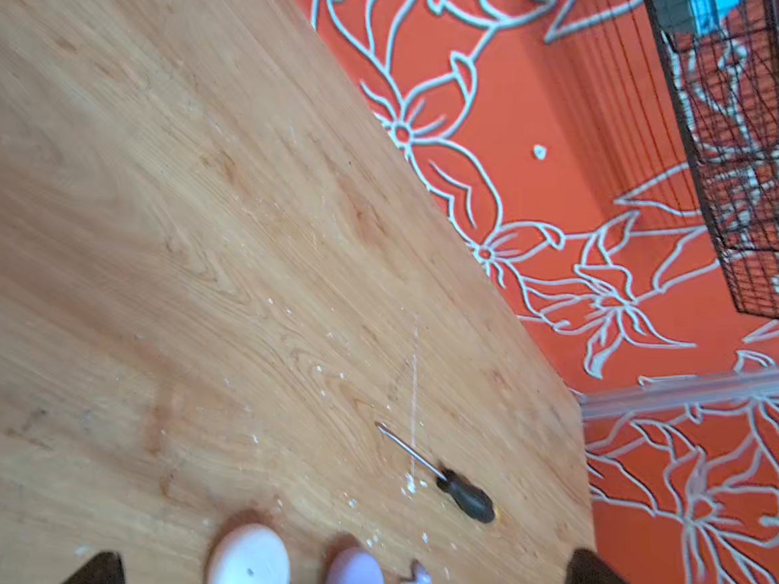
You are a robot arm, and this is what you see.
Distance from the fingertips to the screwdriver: 0.390 m.
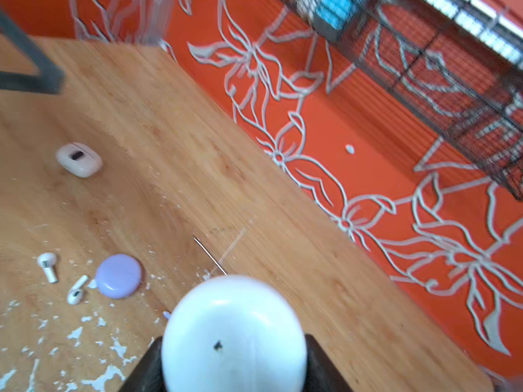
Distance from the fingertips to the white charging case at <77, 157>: 0.354 m.
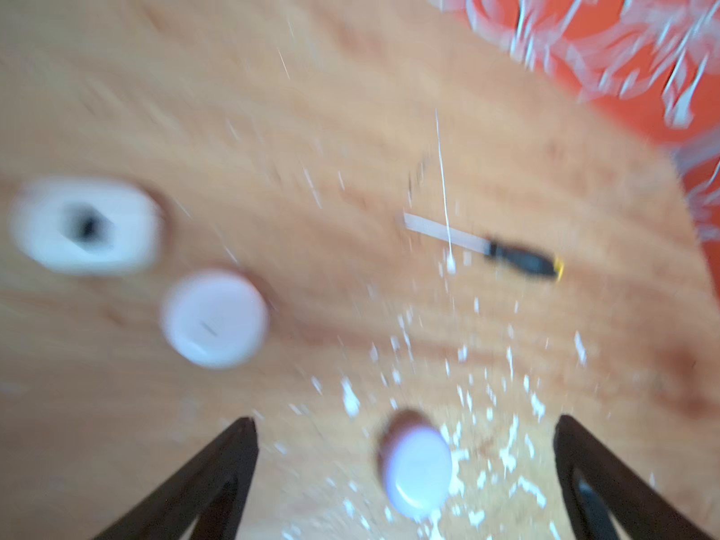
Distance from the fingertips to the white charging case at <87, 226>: 0.187 m.
